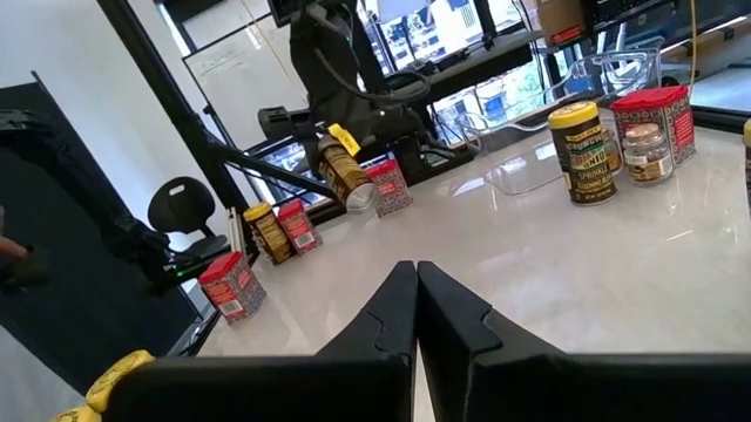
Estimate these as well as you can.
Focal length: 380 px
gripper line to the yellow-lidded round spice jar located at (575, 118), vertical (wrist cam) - 0.008 m up
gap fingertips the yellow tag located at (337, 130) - 0.396 m
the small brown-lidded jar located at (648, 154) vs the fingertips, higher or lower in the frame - higher
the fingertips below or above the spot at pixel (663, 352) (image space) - above
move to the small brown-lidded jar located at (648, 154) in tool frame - 0.271 m to the right; 0.028 m down; 0.303 m forward
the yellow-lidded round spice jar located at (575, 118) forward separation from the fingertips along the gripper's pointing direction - 0.311 m
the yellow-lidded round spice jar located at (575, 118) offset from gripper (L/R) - 0.190 m to the right
